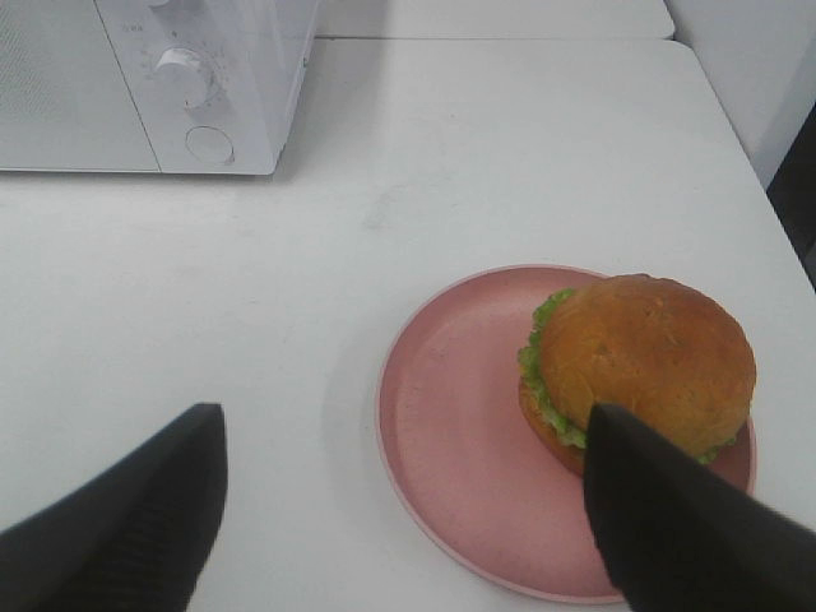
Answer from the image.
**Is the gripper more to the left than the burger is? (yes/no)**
yes

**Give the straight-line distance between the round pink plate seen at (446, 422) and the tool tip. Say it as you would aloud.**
twenty-seven centimetres

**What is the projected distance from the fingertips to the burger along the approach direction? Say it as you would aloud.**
seventeen centimetres

